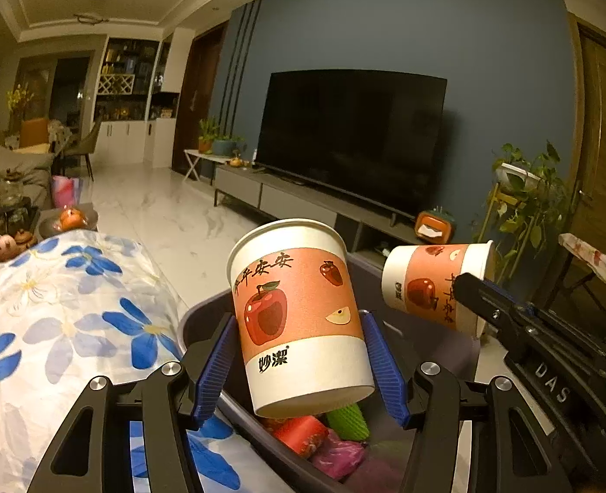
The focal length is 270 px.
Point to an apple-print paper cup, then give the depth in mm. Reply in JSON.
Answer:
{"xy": [292, 280], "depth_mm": 96}

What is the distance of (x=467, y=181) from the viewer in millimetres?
1285

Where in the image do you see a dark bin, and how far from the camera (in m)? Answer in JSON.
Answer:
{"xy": [201, 319], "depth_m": 0.199}

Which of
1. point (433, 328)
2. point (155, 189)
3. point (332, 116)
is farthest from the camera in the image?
point (155, 189)

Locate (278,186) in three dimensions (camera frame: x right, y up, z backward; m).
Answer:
(-0.167, 0.418, -1.804)

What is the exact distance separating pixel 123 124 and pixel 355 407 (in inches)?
199.53

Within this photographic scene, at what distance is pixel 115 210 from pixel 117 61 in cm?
344.0

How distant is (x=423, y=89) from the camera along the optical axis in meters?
1.18

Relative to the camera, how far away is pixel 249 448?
0.15m

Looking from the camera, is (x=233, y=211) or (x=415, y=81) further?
(x=233, y=211)

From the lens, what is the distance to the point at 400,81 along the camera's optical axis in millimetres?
1258

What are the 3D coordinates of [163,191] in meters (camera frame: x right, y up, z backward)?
(-1.523, 0.613, -2.568)

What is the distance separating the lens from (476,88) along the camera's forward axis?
1.09 m

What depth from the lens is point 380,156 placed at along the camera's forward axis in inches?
57.89

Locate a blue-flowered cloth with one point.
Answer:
(44, 324)

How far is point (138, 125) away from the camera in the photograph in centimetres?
364.9

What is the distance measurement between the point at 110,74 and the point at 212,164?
304.9 centimetres

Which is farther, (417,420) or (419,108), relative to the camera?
(419,108)

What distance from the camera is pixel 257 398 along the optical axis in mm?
79

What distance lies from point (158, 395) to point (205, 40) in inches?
177.30
